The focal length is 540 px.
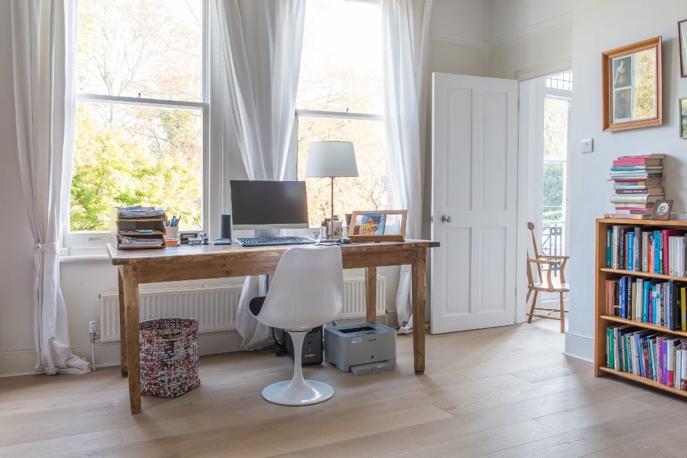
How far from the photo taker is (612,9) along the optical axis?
3.40 metres

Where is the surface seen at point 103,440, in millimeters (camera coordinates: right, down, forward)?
(-1064, 940, 2403)

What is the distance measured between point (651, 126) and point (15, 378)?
4.05m

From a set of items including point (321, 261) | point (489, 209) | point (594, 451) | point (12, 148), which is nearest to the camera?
point (594, 451)

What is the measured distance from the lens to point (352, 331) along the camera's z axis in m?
3.52

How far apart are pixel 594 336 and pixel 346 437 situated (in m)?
1.79

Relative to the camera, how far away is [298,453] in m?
2.26

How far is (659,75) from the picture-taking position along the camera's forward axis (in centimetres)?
309

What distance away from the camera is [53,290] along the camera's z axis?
3.28 metres

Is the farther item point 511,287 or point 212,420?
point 511,287

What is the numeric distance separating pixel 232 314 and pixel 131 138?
1369 mm

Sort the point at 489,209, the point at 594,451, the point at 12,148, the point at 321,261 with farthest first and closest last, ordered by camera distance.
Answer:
1. the point at 489,209
2. the point at 12,148
3. the point at 321,261
4. the point at 594,451

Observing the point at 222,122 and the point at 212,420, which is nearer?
the point at 212,420

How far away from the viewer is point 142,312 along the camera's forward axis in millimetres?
3536

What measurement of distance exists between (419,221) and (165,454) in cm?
273

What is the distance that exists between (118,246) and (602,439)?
2.56 metres

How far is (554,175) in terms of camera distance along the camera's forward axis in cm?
553

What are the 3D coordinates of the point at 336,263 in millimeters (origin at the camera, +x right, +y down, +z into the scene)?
(-35, 177, 2759)

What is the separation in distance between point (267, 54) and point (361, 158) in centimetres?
110

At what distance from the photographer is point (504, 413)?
269 centimetres

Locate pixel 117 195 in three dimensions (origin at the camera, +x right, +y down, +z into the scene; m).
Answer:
(-1.49, -0.22, 3.57)

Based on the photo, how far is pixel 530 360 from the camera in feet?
11.8

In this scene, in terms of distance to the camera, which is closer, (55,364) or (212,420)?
(212,420)
